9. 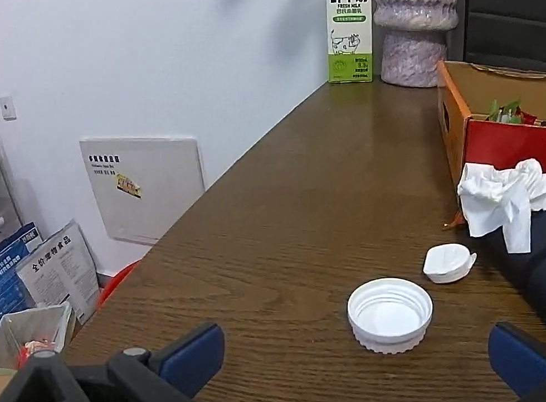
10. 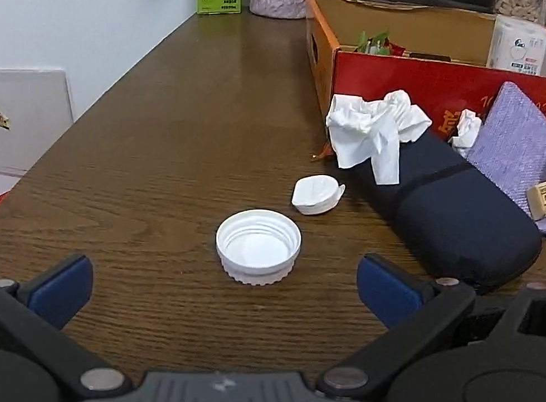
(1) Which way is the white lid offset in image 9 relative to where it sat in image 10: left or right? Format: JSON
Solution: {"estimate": "right"}
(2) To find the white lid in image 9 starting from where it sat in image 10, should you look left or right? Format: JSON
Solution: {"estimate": "right"}
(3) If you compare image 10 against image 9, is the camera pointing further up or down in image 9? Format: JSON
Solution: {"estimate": "up"}
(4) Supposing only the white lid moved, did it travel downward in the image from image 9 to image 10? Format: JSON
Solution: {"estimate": "no"}
